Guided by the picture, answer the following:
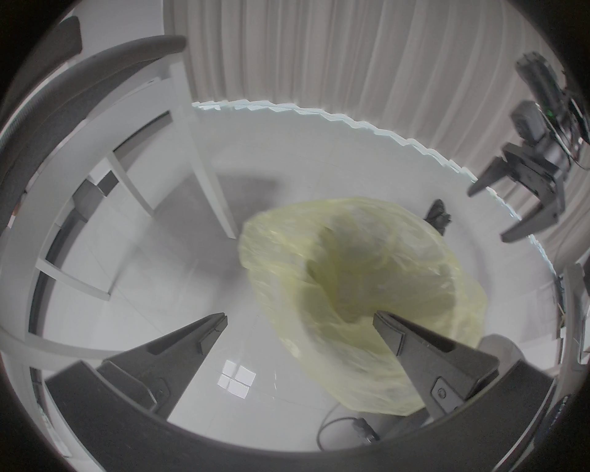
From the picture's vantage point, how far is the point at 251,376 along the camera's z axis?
0.888ft

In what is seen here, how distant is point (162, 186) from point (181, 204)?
19.3cm

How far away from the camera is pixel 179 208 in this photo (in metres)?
0.49

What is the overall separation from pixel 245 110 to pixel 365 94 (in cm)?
90.6

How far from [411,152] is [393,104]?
0.35 m

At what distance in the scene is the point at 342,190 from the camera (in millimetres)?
574

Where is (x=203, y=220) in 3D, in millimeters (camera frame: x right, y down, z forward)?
(-298, -51, 470)

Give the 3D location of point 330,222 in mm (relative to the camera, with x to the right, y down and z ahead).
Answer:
(41, -16, 187)

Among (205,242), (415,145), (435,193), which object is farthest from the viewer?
(415,145)

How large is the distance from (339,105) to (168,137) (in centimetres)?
124.5

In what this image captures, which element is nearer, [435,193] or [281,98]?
[435,193]

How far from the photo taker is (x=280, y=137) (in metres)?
0.77

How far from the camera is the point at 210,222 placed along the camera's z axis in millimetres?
467

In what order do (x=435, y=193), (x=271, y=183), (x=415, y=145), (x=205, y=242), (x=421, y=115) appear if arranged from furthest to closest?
(x=415, y=145) > (x=421, y=115) > (x=435, y=193) > (x=271, y=183) > (x=205, y=242)

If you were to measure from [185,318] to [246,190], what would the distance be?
444 mm

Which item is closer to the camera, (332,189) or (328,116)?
(332,189)

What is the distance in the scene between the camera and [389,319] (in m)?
0.07

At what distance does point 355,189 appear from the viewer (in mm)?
584

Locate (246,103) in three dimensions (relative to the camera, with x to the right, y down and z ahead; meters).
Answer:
(-0.433, -1.165, 1.116)

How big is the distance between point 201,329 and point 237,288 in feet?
1.08

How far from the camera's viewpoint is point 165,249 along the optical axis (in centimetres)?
40.9

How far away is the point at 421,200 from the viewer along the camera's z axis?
0.60 m

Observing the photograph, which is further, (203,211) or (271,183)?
(271,183)
